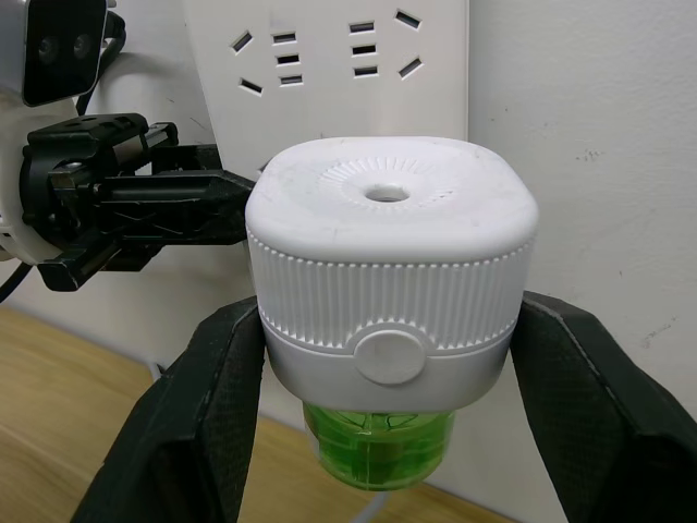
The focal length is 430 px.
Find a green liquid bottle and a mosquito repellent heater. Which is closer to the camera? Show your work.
Green liquid bottle: at (382, 447), depth: about 10.1 cm
Mosquito repellent heater: at (391, 263), depth: about 7.2 cm
Compare the depths: 7.2 < 10.1
Closer: mosquito repellent heater
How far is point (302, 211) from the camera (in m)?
0.08
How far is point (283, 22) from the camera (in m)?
0.14
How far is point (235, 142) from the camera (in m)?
0.16
